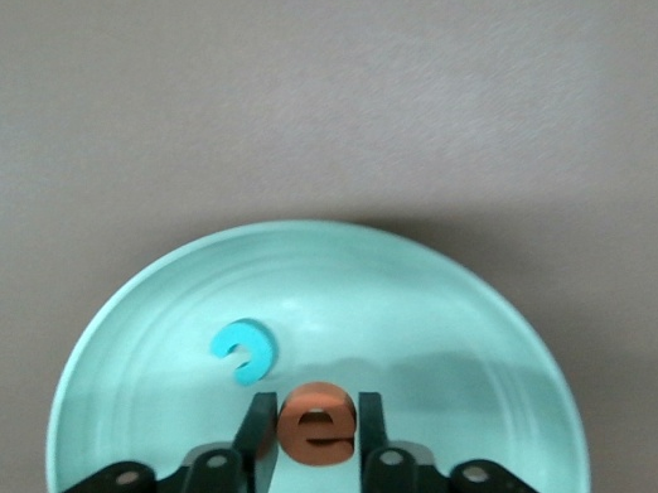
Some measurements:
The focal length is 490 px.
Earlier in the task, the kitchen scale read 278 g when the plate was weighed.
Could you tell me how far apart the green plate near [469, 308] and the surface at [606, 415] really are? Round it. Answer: around 0.08 m
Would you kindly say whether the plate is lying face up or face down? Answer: Face up
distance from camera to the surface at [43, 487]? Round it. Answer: around 0.22 m
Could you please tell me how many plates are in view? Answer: One
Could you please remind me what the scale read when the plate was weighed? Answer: 278 g
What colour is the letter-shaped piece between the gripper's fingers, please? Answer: Orange-brown
